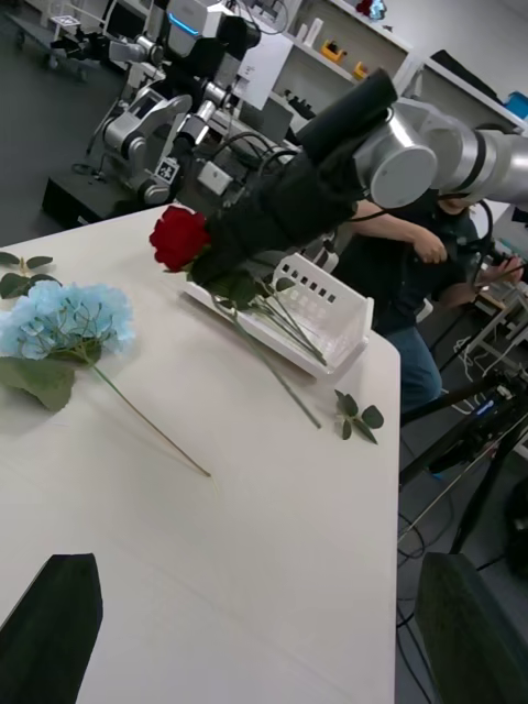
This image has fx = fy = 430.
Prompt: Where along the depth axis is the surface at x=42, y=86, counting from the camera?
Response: It's about 3.788 meters away.

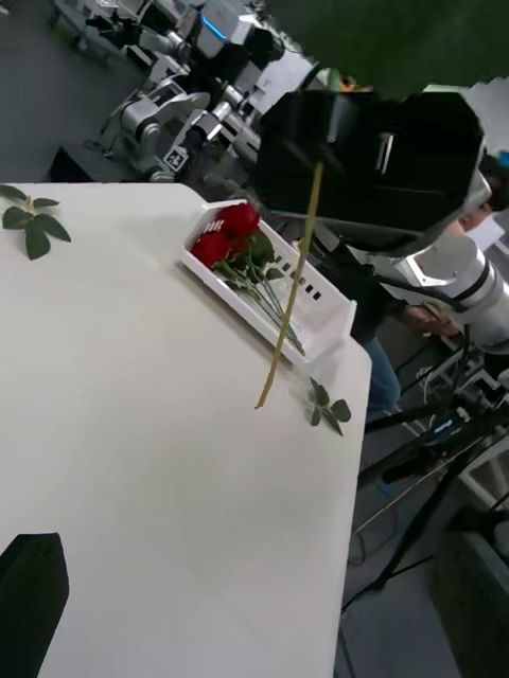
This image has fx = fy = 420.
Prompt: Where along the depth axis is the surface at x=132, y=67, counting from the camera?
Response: It's about 5.482 meters away.

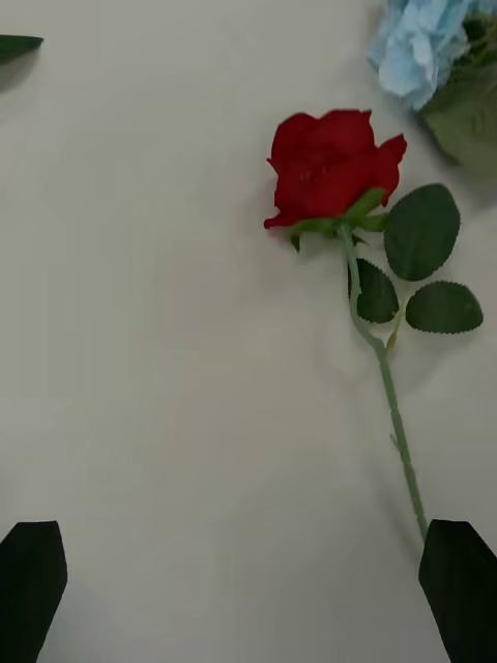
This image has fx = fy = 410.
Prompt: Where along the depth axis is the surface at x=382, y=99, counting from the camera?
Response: It's about 0.315 meters away.

